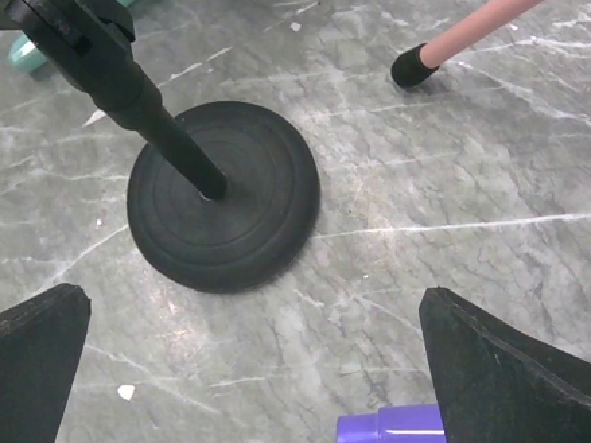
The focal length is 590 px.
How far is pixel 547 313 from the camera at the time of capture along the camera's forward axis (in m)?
0.300

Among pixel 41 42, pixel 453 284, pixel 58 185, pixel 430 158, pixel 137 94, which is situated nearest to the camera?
pixel 41 42

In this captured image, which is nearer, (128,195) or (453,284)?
(453,284)

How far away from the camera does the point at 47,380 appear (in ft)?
0.408

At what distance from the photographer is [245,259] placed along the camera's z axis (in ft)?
1.048

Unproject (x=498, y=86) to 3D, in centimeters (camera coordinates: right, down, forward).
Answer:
(11.6, -7.7, 33.9)

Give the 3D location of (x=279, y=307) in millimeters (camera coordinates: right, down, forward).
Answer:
(-9, 48, 324)

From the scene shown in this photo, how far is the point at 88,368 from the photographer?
0.333 metres

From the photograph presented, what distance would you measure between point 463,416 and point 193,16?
13.34 inches

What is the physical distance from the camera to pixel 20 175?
0.378m

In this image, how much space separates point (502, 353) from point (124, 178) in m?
0.305

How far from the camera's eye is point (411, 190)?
330mm

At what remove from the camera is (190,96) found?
372 millimetres

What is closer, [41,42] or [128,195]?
[41,42]

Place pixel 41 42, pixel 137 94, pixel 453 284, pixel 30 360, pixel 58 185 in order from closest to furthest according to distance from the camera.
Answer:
pixel 30 360, pixel 41 42, pixel 137 94, pixel 453 284, pixel 58 185

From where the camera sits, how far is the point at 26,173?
37.8 cm

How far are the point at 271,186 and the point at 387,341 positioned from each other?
0.344 ft

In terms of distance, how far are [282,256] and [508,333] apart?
21.5cm

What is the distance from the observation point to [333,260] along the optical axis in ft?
1.071

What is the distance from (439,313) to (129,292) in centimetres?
24.5

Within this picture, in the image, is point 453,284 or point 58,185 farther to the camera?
point 58,185

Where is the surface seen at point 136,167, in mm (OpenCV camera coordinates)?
(-96, -32, 349)

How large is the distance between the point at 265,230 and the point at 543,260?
0.480ft
